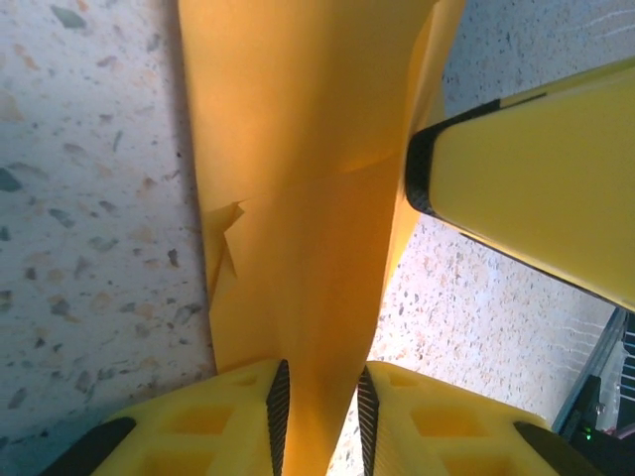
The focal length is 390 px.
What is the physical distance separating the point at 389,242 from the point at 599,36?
0.956ft

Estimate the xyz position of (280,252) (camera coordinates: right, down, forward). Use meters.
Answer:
(-0.009, 0.004, 0.092)

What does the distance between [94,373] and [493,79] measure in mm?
176

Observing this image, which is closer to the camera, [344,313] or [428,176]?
[428,176]

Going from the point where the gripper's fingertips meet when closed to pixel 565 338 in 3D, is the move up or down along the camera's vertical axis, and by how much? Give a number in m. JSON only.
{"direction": "down", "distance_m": 0.051}

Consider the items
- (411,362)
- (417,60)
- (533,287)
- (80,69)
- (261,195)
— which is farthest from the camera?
(533,287)

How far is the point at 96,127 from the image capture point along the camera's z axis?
0.208 feet

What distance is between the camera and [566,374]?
0.340 m

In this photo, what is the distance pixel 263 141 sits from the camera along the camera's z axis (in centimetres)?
8.4

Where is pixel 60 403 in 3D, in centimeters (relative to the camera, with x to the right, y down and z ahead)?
(-4.4, 2.8, 6.5)

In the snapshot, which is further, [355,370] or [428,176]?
[355,370]

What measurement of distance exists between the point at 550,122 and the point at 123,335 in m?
0.079

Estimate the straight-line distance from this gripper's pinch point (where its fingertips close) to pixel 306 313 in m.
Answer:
0.017

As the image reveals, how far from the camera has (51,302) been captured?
0.203ft

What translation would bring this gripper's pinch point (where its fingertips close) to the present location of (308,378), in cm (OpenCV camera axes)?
(-0.4, 0.3, 1.0)

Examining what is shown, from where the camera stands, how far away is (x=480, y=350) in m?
0.192

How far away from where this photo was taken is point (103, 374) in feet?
0.226

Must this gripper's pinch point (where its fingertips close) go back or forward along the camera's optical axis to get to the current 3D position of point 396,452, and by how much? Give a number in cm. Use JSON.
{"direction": "back", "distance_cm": 3.8}

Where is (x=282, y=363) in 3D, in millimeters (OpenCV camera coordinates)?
(-8, 28, 86)

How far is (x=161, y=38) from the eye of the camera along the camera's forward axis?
0.225 ft

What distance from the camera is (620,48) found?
0.325 meters

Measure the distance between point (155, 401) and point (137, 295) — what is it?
19 millimetres

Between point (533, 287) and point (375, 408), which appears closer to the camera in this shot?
point (375, 408)

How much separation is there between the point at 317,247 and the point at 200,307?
0.106 ft

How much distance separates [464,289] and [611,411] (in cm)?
58.5

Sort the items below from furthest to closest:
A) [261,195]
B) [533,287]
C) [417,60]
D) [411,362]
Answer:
[533,287] > [411,362] > [417,60] > [261,195]

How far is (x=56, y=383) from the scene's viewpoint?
0.064 metres
